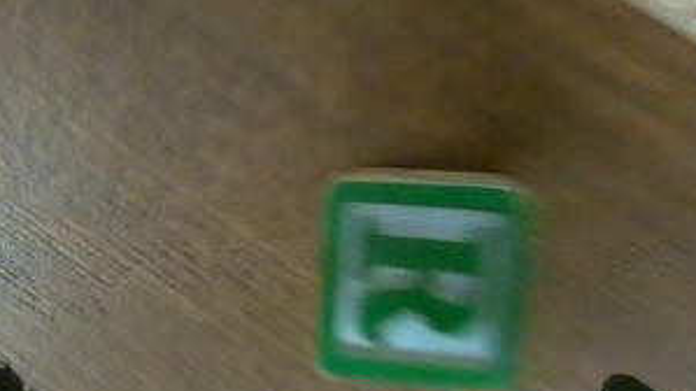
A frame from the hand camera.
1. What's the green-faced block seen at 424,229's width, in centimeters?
Looks like 2.9 centimeters.
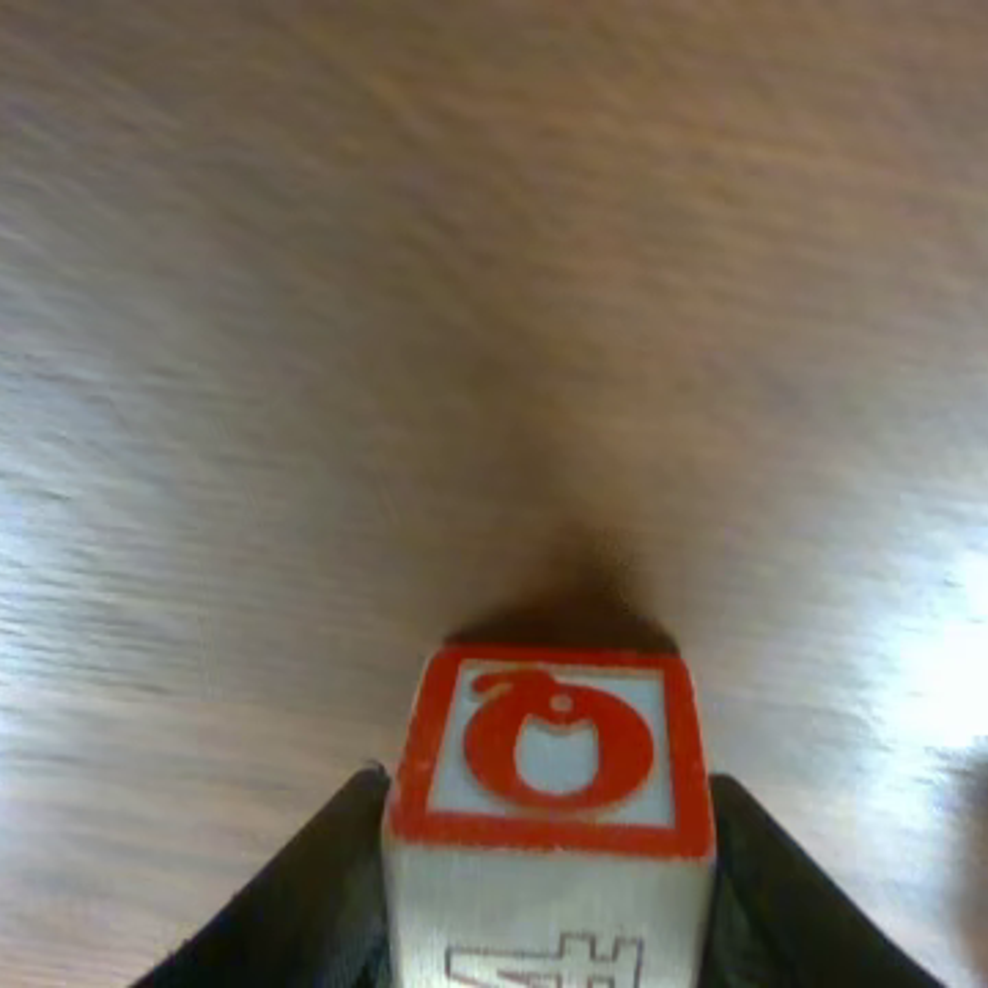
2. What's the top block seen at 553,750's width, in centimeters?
Looks like 2.8 centimeters.
